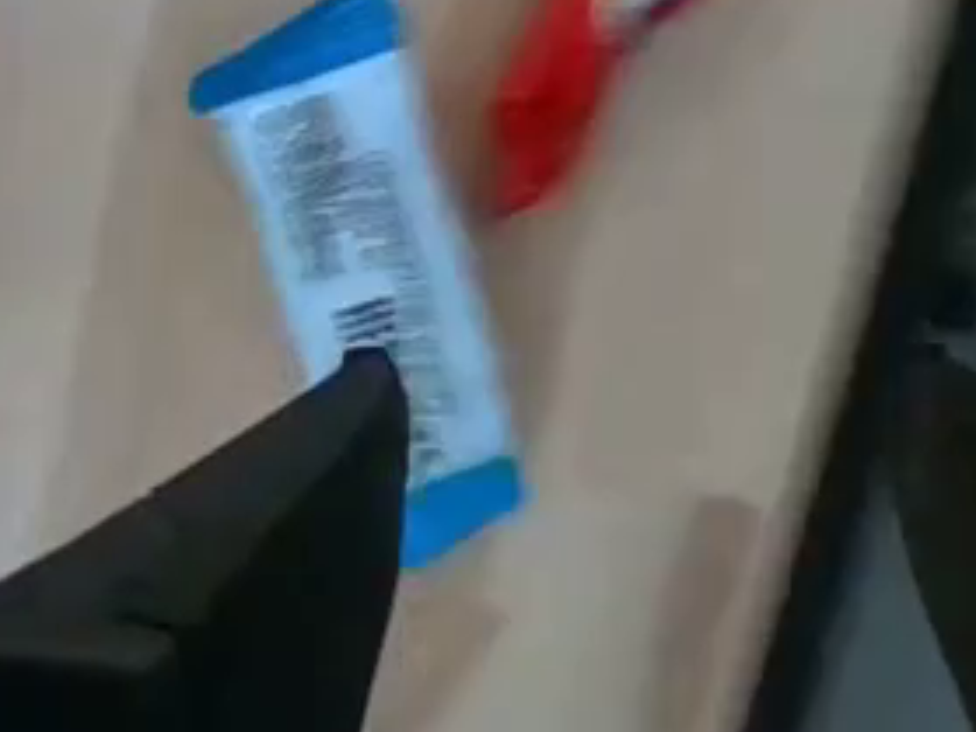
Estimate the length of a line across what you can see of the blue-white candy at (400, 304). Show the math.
Real size ≈ 9.3 cm
Opposite edges: (282, 24), (492, 521)
Apparent size = √((492 − 282)² + (521 − 24)²) = 540 px
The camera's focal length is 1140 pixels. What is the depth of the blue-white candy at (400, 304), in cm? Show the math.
Distance = focal length × real size / apparent size = 1140 × 9.3 / 540 = 19.6 cm
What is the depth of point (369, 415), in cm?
9.0
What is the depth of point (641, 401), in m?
0.22
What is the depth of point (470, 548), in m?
0.21
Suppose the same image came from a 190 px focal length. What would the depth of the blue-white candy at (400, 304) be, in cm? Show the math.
Distance = focal length × real size / apparent size = 190 × 9.3 / 540 = 3.3 cm
